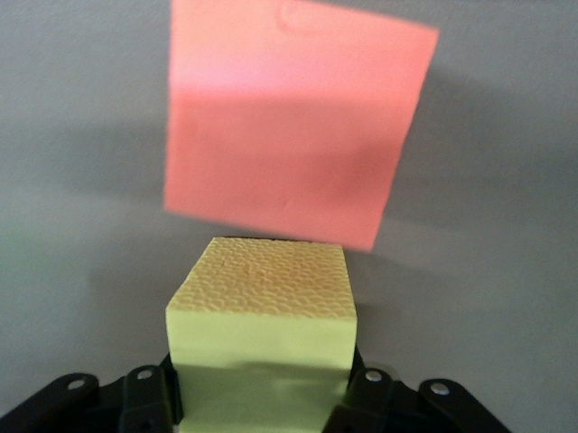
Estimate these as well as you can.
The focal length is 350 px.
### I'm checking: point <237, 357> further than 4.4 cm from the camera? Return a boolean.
true

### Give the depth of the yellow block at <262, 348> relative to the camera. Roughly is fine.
approximately 11 cm

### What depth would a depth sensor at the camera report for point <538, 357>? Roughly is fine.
approximately 18 cm

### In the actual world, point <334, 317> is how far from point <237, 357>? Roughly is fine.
approximately 3 cm

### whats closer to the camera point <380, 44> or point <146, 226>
point <380, 44>

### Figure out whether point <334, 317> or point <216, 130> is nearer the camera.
point <334, 317>

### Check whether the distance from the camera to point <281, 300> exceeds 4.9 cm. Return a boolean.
true

